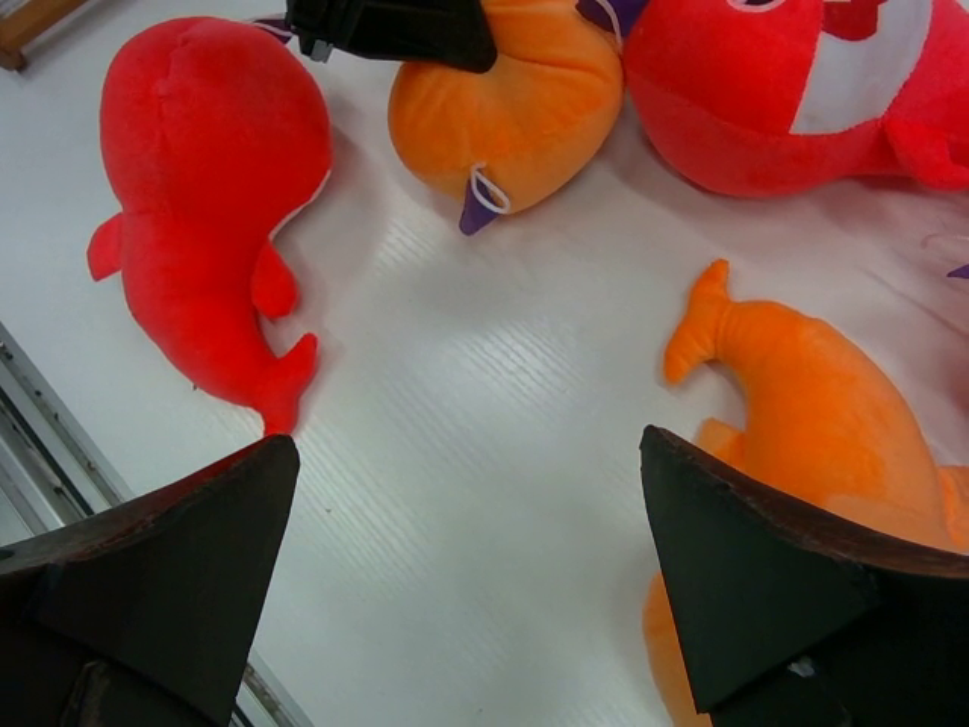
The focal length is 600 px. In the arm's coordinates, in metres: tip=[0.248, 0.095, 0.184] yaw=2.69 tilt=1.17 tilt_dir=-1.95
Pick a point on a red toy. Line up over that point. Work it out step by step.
Red toy: pixel (214, 114)
Going straight down, the gripper lands at: (530, 495)
Offset right in the picture ≈ -0.133 m
Offset up in the picture ≈ 0.169 m
Picture right, in the arm's axes = (cos(yaw), sin(yaw)) = (cos(2.69), sin(2.69)) = (-0.900, 0.436)
Picture up, in the arm's axes = (-sin(yaw), cos(yaw)) = (-0.436, -0.900)
Move = offset right * picture right + offset up * picture up = -0.133 * (-0.900, 0.436) + 0.169 * (-0.436, -0.900) = (0.046, -0.210) m
Goal = tip + move = (0.248, 0.095) + (0.046, -0.210) = (0.294, -0.115) m
Length of the move = sqrt(0.046^2 + (-0.210)^2) = 0.215 m
Lined up to begin with (within 0.02 m)? 0.215 >= 0.02, so no
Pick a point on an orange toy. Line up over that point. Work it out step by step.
Orange toy: pixel (495, 137)
Going straight down, the gripper lands at: (530, 495)
Offset right in the picture ≈ -0.004 m
Offset up in the picture ≈ 0.157 m
Picture right, in the arm's axes = (cos(yaw), sin(yaw)) = (cos(2.69), sin(2.69)) = (-0.900, 0.436)
Picture up, in the arm's axes = (-sin(yaw), cos(yaw)) = (-0.436, -0.900)
Move = offset right * picture right + offset up * picture up = -0.004 * (-0.900, 0.436) + 0.157 * (-0.436, -0.900) = (-0.065, -0.143) m
Goal = tip + move = (0.248, 0.095) + (-0.065, -0.143) = (0.183, -0.048) m
Length of the move = sqrt((-0.065)^2 + (-0.143)^2) = 0.157 m
Lined up to begin with (within 0.02 m)? 0.157 >= 0.02, so no
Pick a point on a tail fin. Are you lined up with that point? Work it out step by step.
Tail fin: pixel (691, 347)
Going straight down, the gripper lands at: (530, 495)
Offset right in the picture ≈ 0.082 m
Offset up in the picture ≈ 0.067 m
Picture right, in the arm's axes = (cos(yaw), sin(yaw)) = (cos(2.69), sin(2.69)) = (-0.900, 0.436)
Picture up, in the arm's axes = (-sin(yaw), cos(yaw)) = (-0.436, -0.900)
Move = offset right * picture right + offset up * picture up = 0.082 * (-0.900, 0.436) + 0.067 * (-0.436, -0.900) = (-0.103, -0.025) m
Goal = tip + move = (0.248, 0.095) + (-0.103, -0.025) = (0.145, 0.070) m
Length of the move = sqrt((-0.103)^2 + (-0.025)^2) = 0.106 m
Lined up (within 0.02 m)? 0.106 >= 0.02, so no
